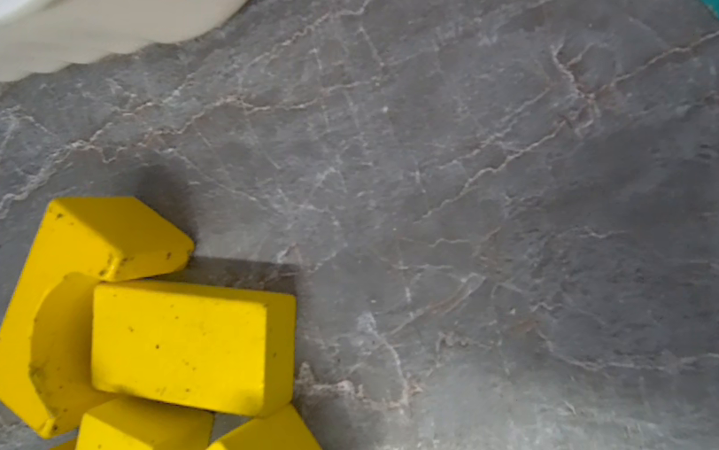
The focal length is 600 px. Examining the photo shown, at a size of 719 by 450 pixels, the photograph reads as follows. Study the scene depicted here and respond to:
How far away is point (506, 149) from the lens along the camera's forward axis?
154mm

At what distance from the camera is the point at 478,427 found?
16.0cm

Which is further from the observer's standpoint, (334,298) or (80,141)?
(80,141)

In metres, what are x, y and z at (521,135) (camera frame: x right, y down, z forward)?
(0.044, -0.022, 0.152)

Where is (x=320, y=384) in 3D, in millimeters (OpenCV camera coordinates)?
(-9, 43, 182)

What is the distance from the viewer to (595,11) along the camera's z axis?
14.3 centimetres

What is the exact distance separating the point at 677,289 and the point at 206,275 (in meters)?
0.14

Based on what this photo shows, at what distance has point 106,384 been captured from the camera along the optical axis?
0.20 m

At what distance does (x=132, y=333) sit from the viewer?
0.19 metres

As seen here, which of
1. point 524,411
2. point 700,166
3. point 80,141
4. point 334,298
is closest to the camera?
point 700,166

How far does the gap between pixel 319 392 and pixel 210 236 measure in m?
0.06

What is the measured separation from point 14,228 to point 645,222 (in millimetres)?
210

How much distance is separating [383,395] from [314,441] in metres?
0.03

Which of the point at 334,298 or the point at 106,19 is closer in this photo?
the point at 106,19

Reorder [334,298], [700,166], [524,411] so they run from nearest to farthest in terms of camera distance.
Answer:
[700,166] < [524,411] < [334,298]

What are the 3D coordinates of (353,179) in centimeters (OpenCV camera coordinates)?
(0.0, -1.2, 17.4)

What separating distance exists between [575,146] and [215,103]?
0.363 ft

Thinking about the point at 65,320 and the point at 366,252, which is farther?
the point at 65,320

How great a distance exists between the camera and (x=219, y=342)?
0.583 feet

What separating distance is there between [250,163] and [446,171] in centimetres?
6.2

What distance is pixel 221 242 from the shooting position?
0.20 meters

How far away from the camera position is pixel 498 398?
15.8cm

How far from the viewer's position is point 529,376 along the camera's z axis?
153 millimetres
